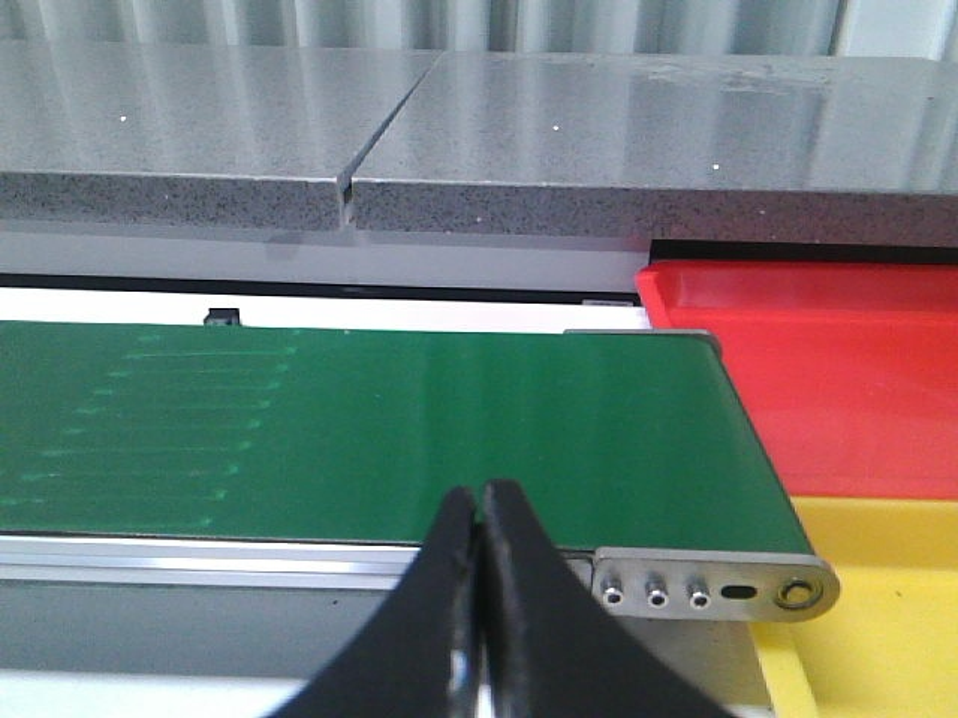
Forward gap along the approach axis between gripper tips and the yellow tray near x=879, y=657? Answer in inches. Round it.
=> roughly 5 in
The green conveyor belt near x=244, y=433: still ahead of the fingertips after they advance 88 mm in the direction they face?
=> yes
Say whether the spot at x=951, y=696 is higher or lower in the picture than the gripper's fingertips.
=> lower
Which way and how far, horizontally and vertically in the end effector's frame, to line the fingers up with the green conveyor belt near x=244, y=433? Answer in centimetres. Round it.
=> left: 10 cm, down: 7 cm
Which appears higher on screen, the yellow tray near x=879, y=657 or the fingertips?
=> the fingertips
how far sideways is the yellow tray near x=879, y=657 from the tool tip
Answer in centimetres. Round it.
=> right: 15 cm
